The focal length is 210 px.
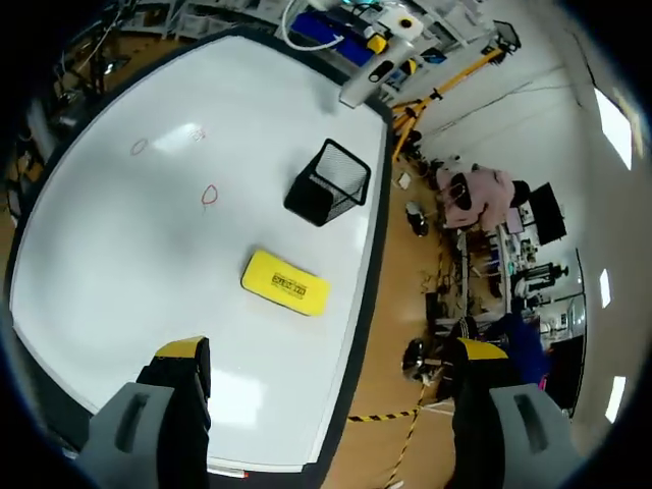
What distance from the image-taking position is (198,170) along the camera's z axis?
0.246 meters

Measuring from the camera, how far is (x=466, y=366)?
64mm

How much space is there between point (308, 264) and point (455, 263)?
8.169ft

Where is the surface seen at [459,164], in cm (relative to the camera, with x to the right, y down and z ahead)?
(177.0, -116.8, 240.8)

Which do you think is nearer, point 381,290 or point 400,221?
point 381,290

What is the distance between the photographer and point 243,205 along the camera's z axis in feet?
0.903

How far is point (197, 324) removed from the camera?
0.672ft

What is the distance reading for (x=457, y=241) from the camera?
217.5cm

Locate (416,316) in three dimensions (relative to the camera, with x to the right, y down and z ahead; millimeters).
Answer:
(702, 554, 1623)

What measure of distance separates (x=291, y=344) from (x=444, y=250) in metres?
2.324

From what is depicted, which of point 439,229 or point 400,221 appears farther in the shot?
point 439,229

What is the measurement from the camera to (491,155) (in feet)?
6.798

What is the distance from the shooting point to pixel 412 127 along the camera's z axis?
72.25 inches

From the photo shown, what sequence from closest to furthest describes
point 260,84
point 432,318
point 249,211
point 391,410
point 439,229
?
point 249,211 < point 260,84 < point 391,410 < point 432,318 < point 439,229

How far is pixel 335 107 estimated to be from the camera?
1.515ft

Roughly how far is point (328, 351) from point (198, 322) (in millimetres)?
184

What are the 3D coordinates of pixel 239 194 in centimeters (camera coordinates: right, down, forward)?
(-12.8, -7.8, 27.5)

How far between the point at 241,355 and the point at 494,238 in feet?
11.323

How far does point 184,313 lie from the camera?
7.86 inches

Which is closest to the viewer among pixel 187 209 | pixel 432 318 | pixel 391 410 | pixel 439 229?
pixel 187 209

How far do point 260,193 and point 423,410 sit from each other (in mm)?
2156

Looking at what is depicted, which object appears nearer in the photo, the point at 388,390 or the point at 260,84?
the point at 260,84

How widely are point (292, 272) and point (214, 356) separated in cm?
14.6
